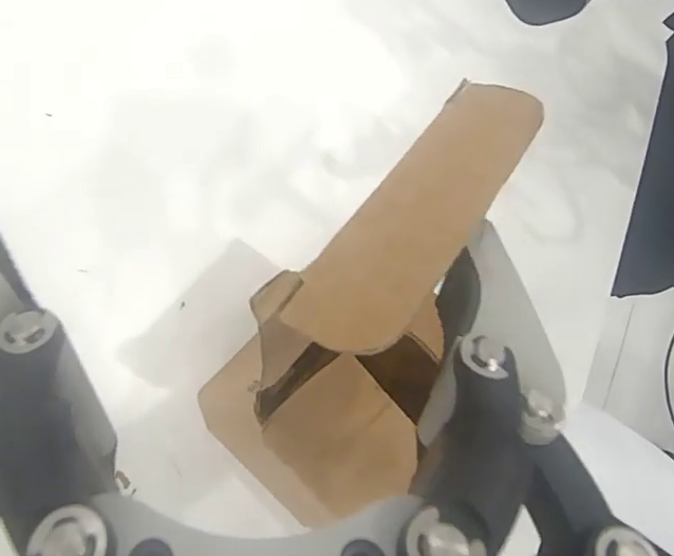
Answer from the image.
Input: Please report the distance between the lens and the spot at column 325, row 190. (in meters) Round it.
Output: The spot at column 325, row 190 sits 0.28 meters from the camera.
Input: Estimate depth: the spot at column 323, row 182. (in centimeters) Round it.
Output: Seen from the camera, the spot at column 323, row 182 lies at a depth of 28 centimeters.
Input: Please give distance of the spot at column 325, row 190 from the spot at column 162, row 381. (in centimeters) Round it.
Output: The segment joining the spot at column 325, row 190 and the spot at column 162, row 381 has a length of 13 centimeters.
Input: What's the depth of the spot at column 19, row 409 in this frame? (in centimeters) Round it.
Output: Along the camera's viewing axis, the spot at column 19, row 409 is 7 centimeters out.
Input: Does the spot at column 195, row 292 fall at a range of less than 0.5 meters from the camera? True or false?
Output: True
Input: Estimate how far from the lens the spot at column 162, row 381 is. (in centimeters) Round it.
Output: From the viewpoint of this photo, the spot at column 162, row 381 is 23 centimeters away.
